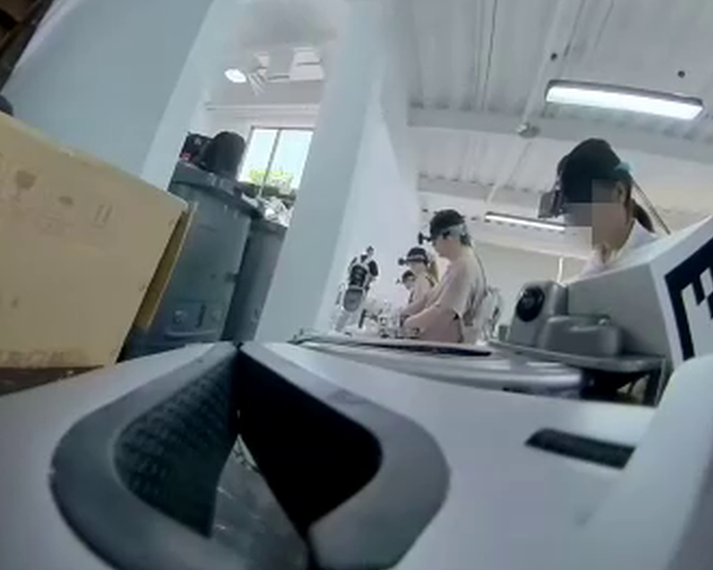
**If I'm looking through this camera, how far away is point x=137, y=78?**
0.60 meters

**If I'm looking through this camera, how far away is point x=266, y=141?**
3.83 meters

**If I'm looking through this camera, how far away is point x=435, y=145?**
3.56 meters

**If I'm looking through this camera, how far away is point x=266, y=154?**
3.87 meters

